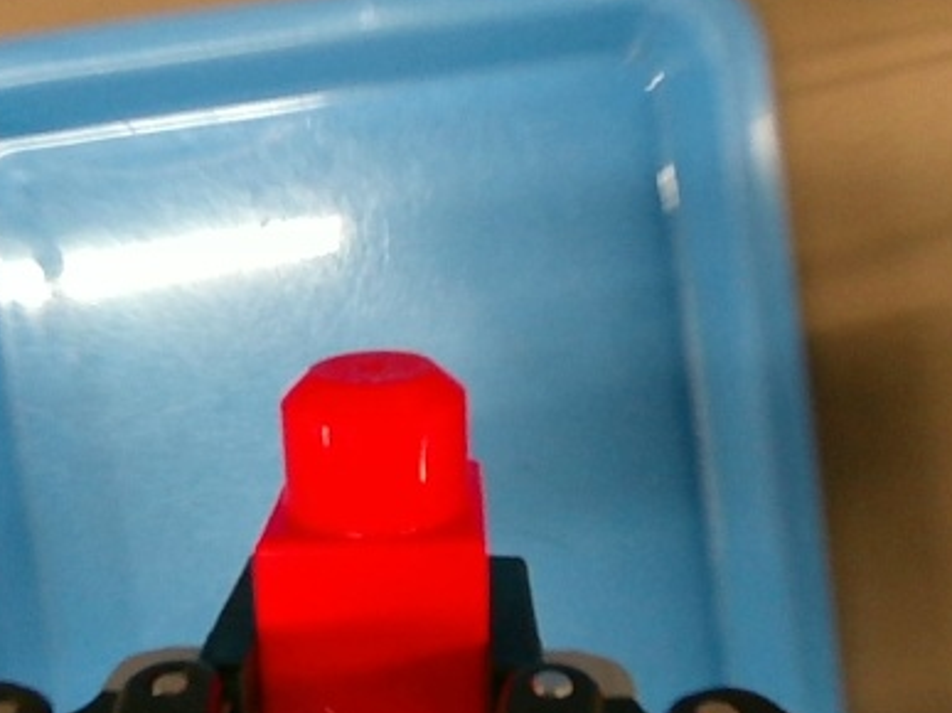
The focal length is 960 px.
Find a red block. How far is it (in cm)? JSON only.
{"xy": [372, 566], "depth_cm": 12.5}
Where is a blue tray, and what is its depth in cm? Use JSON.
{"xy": [503, 173], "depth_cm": 29.1}
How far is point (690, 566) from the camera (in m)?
0.297
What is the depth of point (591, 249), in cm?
29.3
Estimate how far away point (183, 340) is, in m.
0.295
